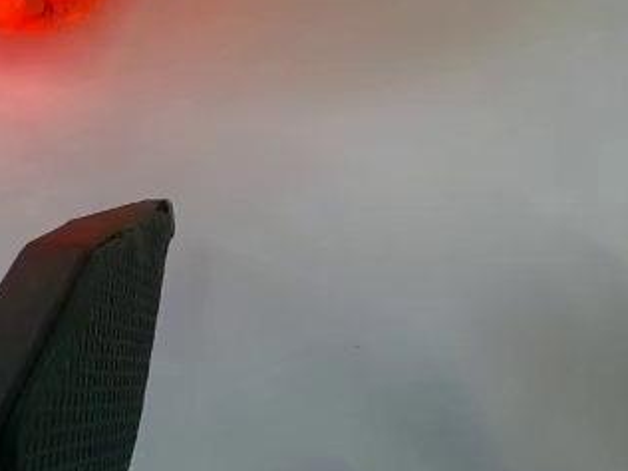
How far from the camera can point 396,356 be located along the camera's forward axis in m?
0.118

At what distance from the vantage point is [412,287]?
0.124 m

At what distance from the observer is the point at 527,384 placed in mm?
114

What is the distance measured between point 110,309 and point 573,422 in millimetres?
66

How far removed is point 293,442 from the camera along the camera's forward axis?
109 mm

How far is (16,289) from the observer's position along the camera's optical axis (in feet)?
0.243

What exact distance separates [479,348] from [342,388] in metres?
0.021

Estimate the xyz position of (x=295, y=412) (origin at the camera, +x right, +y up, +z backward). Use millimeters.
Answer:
(-3, -25, -112)

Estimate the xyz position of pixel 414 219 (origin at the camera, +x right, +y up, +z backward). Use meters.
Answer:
(0.017, 0.003, -0.131)

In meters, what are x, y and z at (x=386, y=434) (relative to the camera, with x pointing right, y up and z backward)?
(0.010, -0.028, -0.112)

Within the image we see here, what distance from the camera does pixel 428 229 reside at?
0.426ft

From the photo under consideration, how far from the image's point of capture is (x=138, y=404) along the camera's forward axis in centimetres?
9.2

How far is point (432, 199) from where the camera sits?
0.438ft

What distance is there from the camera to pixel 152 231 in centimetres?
9.7
